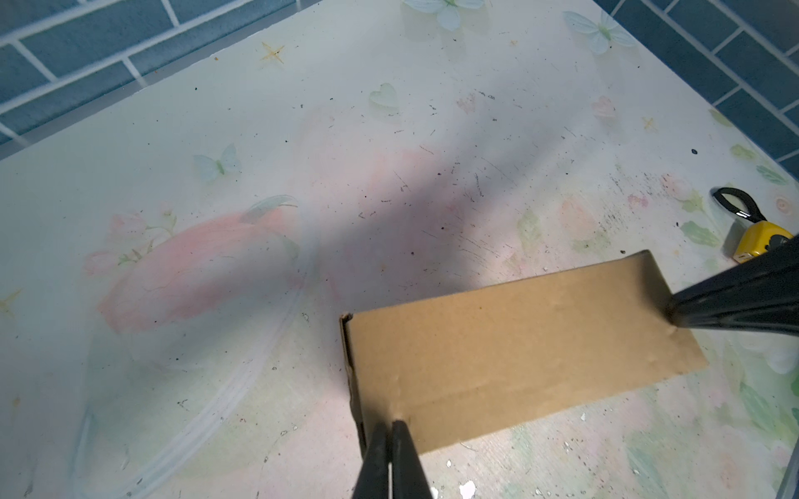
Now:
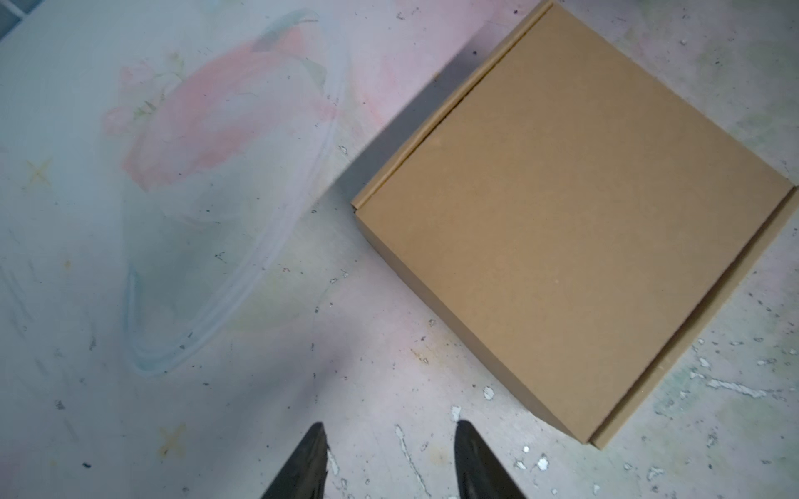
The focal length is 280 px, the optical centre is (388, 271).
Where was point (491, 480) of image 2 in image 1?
on the gripper
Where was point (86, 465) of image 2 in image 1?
out of view
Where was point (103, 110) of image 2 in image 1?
[87, 251]
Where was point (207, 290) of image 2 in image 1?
[164, 436]
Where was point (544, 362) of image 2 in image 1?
out of view
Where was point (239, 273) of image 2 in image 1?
[198, 422]
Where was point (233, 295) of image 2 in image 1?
[189, 442]
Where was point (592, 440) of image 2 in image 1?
out of view
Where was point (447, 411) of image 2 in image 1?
out of view
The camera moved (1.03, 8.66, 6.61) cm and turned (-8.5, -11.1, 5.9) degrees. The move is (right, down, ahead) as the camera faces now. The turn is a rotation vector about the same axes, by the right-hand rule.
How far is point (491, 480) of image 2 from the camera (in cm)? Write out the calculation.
Match in image 1: it moves with the camera, so can't triangulate
Estimated depth ≈ 6.7 cm
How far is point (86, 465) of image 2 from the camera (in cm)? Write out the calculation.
Match in image 1: out of view, so can't triangulate
Estimated depth ≈ 18.5 cm
